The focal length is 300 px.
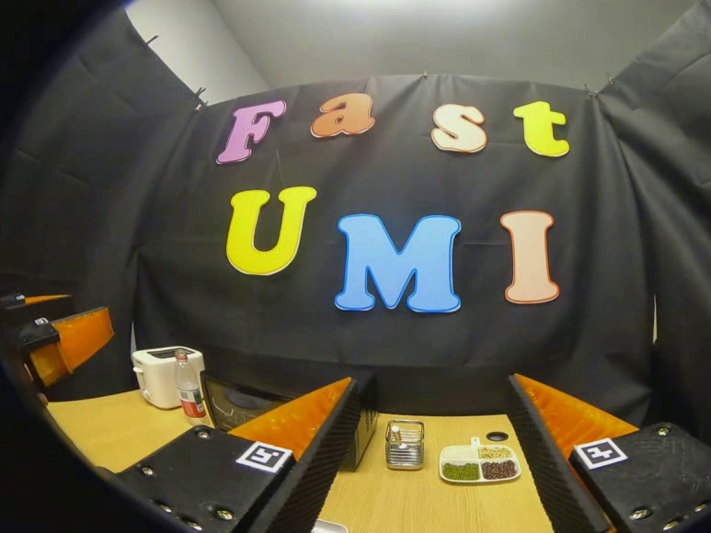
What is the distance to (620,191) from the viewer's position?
2.028 ft

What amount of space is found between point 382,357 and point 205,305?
635 mm

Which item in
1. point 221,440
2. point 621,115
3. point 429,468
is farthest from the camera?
point 621,115

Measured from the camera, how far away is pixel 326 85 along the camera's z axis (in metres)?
1.008

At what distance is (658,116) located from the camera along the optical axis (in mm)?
435

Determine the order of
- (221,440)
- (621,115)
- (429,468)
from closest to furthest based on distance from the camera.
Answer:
(221,440), (429,468), (621,115)

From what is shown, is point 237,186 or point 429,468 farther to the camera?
point 237,186

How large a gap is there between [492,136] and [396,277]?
0.603 metres

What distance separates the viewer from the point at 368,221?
0.825 m

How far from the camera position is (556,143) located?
0.732 meters

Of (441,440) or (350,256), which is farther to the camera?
(350,256)

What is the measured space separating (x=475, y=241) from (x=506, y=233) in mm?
94

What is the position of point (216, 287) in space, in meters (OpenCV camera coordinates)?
(-0.481, 0.080, 0.931)

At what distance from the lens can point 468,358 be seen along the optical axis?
691mm

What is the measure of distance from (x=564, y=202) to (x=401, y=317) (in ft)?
2.018

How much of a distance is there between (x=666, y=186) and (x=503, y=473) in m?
0.957

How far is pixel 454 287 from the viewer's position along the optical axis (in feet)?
2.405

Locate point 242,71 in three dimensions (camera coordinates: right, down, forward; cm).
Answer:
(-129.7, -210.8, 216.3)

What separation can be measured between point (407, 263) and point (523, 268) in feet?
1.036

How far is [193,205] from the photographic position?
102.0 centimetres

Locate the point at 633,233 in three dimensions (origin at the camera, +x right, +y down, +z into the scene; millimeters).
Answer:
(807, -109, 581)

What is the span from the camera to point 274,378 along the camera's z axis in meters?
0.823

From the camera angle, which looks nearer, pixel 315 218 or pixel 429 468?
pixel 429 468
